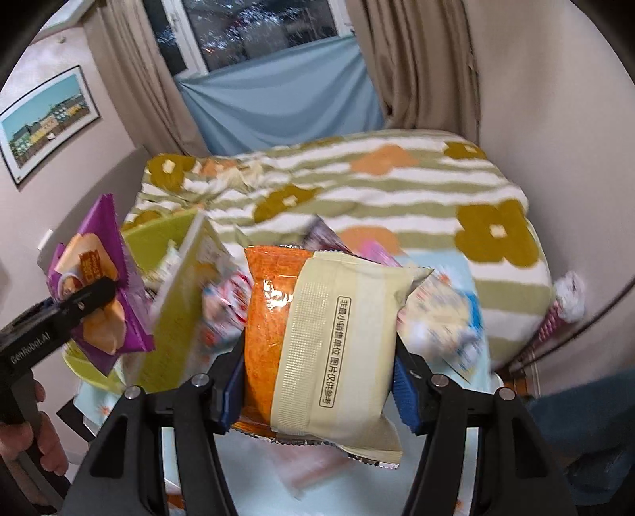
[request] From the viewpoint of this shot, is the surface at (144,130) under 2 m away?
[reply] yes
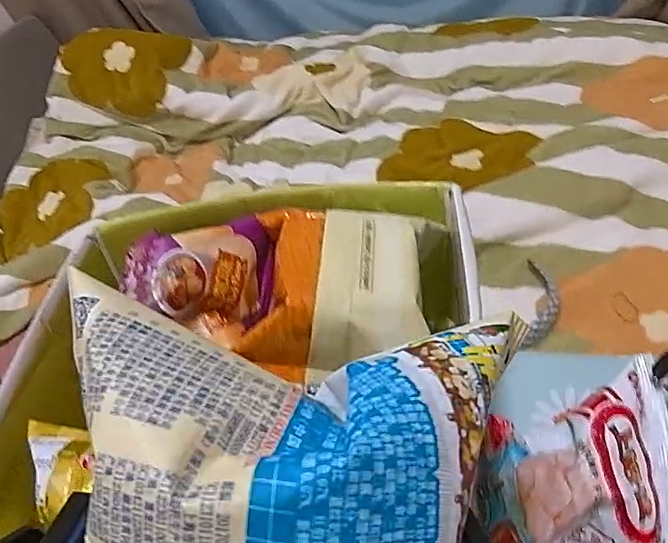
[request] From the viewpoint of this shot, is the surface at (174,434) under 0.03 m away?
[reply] no
